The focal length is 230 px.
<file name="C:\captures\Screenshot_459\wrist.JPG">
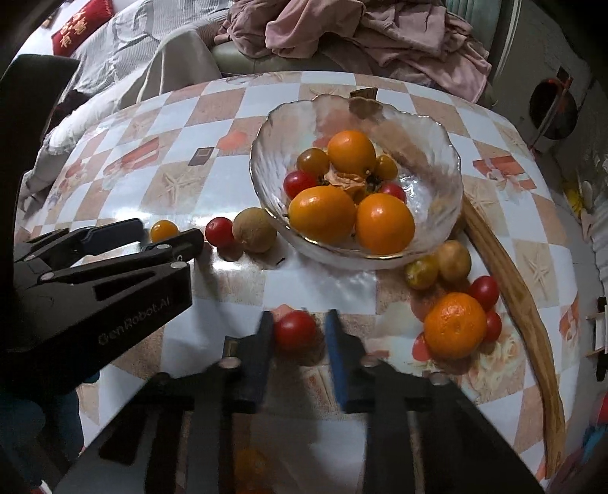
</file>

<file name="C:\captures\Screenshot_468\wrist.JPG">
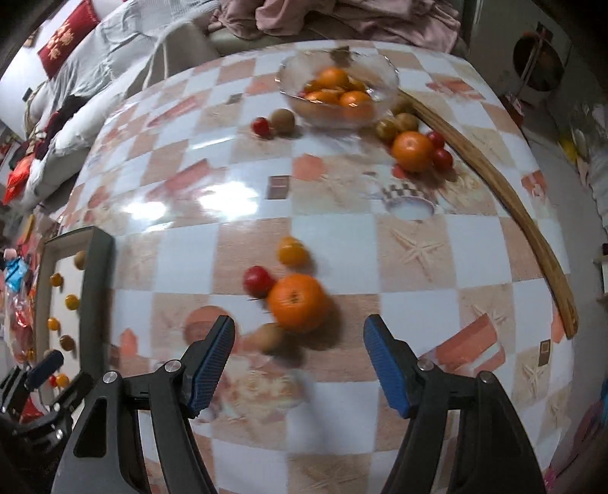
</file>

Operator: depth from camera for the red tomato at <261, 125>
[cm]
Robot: 20.8 centimetres
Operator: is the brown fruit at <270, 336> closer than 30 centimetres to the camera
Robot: Yes
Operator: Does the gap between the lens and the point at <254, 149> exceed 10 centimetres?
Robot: Yes
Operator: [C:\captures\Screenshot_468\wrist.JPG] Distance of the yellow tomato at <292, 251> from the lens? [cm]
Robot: 16.1 centimetres
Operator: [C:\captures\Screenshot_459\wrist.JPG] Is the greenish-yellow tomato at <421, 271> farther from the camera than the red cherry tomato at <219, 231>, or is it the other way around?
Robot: The red cherry tomato
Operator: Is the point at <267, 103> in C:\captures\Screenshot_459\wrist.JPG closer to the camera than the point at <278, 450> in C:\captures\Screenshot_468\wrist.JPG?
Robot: No
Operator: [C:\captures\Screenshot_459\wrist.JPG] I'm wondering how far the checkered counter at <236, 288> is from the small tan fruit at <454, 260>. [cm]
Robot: 13.1 centimetres
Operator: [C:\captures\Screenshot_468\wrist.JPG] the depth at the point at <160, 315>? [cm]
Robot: 18.2 centimetres
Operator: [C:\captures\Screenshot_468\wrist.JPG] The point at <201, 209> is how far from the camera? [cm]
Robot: 20.5 centimetres
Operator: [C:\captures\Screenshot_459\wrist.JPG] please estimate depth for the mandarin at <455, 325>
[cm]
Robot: 9.5 centimetres
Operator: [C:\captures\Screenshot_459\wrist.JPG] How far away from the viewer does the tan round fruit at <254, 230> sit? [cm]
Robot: 13.0 centimetres
